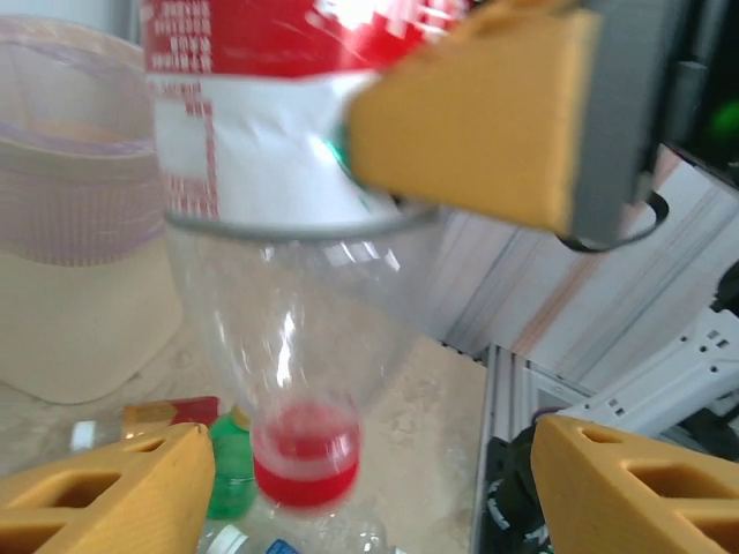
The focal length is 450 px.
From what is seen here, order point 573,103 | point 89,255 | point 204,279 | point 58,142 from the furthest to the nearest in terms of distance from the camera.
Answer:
point 89,255, point 58,142, point 204,279, point 573,103

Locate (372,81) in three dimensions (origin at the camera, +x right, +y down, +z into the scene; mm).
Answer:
(1, -32, 76)

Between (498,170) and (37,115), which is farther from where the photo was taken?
(37,115)

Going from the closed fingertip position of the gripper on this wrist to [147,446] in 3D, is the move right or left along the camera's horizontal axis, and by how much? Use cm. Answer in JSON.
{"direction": "left", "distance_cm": 4.0}

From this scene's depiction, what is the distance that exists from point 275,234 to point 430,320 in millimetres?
760

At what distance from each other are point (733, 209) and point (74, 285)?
776 millimetres

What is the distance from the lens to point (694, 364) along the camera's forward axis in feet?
1.276

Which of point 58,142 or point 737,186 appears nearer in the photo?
point 737,186

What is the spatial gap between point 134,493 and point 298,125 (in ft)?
0.207

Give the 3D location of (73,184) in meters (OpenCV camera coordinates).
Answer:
(-0.197, -0.061, 0.302)

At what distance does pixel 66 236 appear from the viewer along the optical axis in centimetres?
32.9

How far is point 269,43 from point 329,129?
0.055ft

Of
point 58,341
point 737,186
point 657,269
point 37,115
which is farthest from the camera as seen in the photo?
point 657,269

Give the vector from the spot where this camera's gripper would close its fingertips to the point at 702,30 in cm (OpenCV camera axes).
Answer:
(7.9, -9.2, 1.2)

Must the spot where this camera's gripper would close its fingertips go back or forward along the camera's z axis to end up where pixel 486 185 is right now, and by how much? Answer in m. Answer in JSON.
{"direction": "back", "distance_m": 0.018}

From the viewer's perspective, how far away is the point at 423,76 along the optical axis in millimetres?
69

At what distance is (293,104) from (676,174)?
68.5cm

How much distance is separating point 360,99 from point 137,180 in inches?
12.08

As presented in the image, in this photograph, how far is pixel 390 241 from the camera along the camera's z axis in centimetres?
9.0

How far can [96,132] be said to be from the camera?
1.719ft

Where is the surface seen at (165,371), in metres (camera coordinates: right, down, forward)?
(-0.238, 0.116, 0.536)

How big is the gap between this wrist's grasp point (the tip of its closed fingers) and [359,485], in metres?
0.463

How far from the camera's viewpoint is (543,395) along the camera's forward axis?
2.442 feet

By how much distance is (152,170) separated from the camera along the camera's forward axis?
333 millimetres

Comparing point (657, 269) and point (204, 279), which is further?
point (657, 269)

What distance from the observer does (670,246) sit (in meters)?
0.646

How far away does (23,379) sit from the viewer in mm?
437
